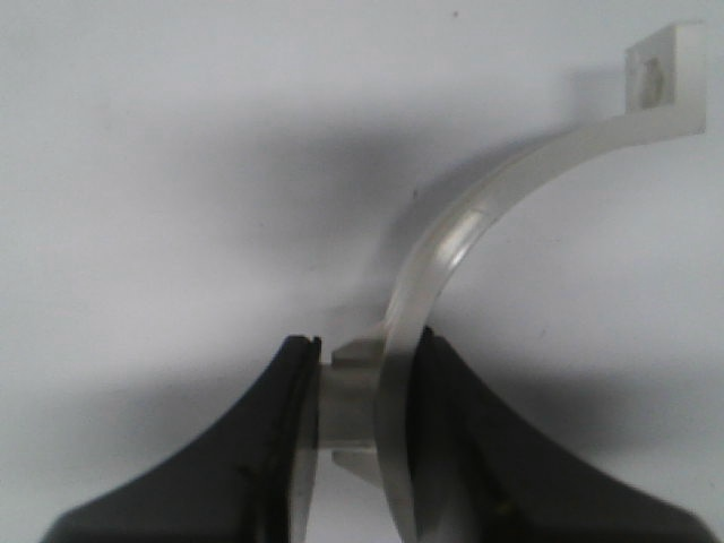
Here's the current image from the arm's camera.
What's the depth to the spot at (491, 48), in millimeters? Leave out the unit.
146
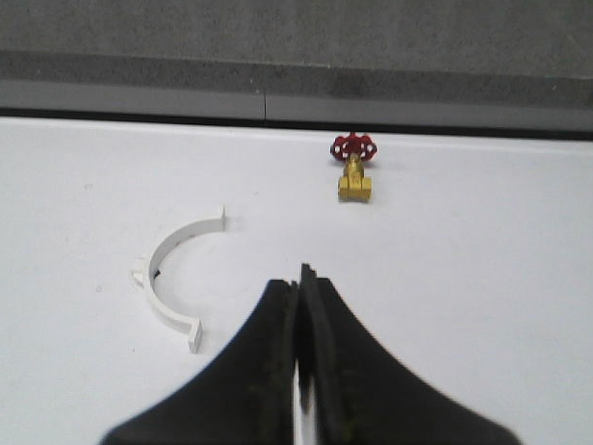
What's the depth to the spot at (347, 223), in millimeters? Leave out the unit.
489
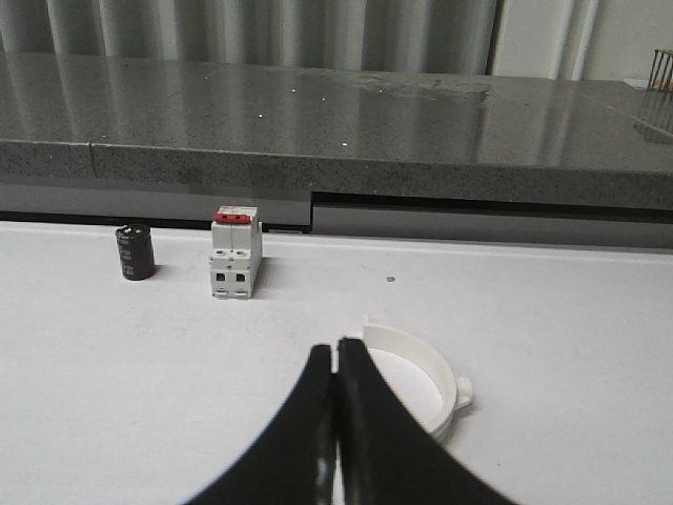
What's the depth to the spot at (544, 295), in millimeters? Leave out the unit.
498
